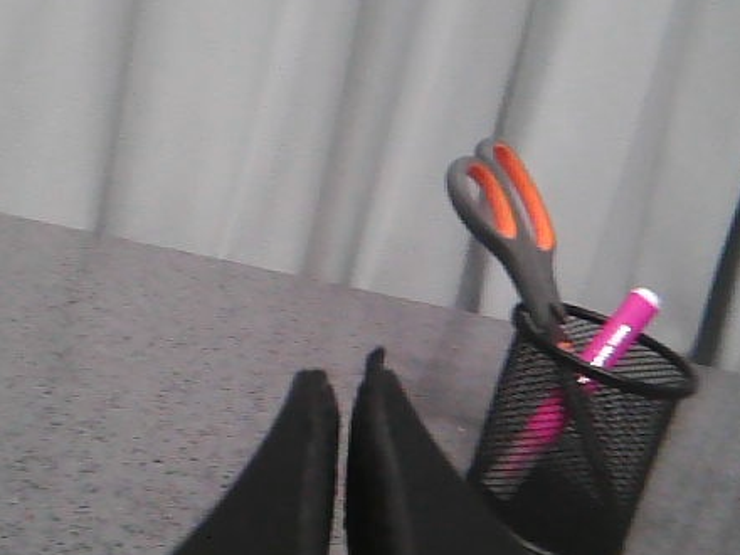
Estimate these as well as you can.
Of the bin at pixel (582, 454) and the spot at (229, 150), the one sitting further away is the spot at (229, 150).
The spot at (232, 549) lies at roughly 7.3 centimetres from the camera.
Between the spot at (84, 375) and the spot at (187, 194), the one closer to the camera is the spot at (84, 375).
